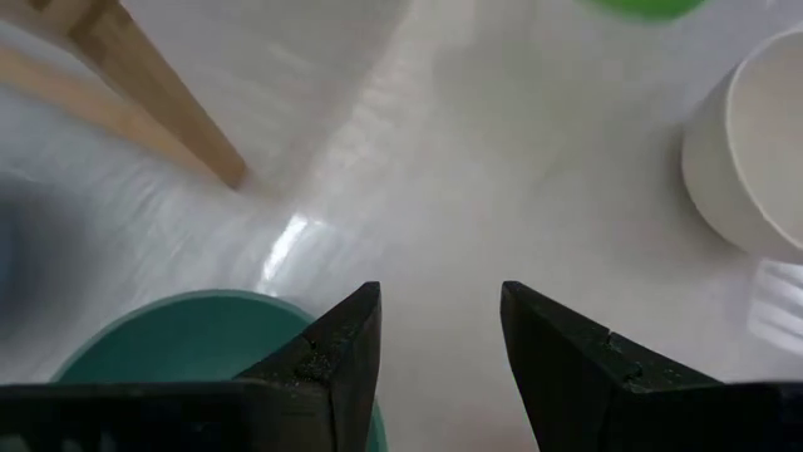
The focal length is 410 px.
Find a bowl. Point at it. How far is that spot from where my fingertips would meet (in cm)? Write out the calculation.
Where the fingertips would meet: at (442, 301), depth ≈ 11.0 cm
Bowl: at (737, 181), depth ≈ 24.1 cm
Forward = object depth − fingertip depth = 24.1 − 11.0 = 13.1 cm
Right of the fingertips ≈ 18.9 cm
Down from the fingertips ≈ -4.8 cm
Distance = √(forward² + right² + down²) = √(13.1² + 18.9² + (-4.8)²) = 23.5 cm
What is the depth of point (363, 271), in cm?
27.2
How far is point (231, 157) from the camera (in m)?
0.24
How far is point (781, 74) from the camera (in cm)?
30.9
